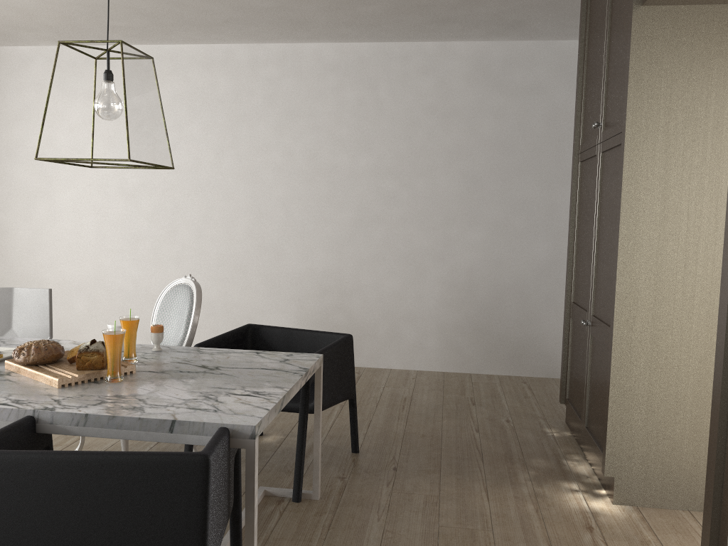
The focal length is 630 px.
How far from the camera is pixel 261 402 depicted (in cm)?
181

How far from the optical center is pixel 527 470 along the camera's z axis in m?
2.85

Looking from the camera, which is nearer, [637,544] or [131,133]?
[131,133]

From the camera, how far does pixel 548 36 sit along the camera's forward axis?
168 inches

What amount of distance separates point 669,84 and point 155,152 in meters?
1.88

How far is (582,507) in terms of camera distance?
2.49 meters

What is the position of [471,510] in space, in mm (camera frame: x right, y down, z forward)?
(417, 920, 2438)

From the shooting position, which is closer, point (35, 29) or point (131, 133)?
point (131, 133)

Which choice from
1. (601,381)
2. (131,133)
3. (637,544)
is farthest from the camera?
(601,381)

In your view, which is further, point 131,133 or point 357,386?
point 357,386

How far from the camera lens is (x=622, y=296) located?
96.5 inches

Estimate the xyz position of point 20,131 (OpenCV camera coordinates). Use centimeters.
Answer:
(-269, -111, 495)

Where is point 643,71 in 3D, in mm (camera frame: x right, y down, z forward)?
(1051, -759, 2374)

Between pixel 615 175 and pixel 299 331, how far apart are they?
5.07 ft

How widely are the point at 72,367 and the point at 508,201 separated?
3.25m

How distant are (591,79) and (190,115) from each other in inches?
115

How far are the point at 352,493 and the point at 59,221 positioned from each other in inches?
142

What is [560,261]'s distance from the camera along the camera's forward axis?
4.47 m

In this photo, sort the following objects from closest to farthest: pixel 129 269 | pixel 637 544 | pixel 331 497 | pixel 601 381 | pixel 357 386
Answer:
pixel 637 544
pixel 331 497
pixel 601 381
pixel 357 386
pixel 129 269

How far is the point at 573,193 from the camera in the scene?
3.41 m

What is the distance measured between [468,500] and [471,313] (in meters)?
2.19

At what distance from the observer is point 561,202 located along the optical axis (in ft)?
14.6

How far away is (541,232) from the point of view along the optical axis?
4477 millimetres
